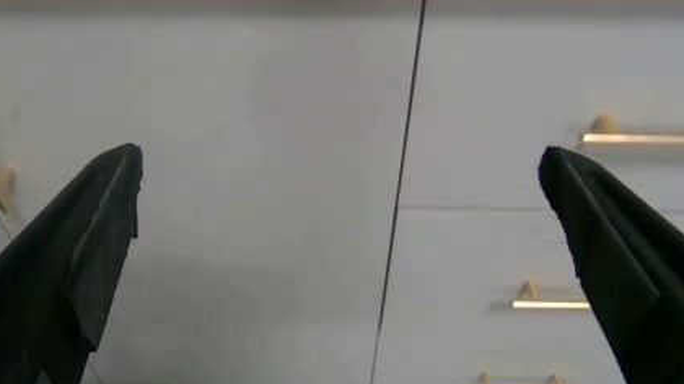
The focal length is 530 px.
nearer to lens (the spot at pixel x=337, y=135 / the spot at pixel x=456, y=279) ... The spot at pixel x=337, y=135
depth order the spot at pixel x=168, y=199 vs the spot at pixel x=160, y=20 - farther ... The spot at pixel x=168, y=199
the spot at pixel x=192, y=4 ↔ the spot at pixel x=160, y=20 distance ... 1 inch
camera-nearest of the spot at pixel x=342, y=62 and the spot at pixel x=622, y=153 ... The spot at pixel x=342, y=62
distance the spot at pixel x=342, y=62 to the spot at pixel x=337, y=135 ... 3 inches
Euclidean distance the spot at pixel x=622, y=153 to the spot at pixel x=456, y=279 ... 8 inches
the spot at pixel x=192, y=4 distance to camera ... 13 inches
